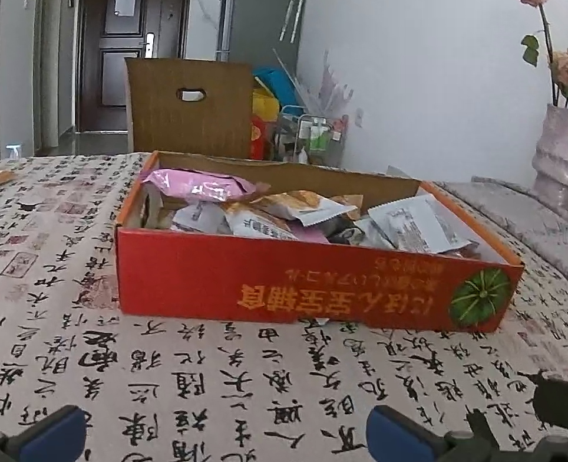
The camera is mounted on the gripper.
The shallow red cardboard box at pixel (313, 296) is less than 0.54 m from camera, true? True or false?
true
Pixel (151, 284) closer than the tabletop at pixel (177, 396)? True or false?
false
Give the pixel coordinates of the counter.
(0, 331)
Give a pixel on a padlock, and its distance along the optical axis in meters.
can't see any padlock
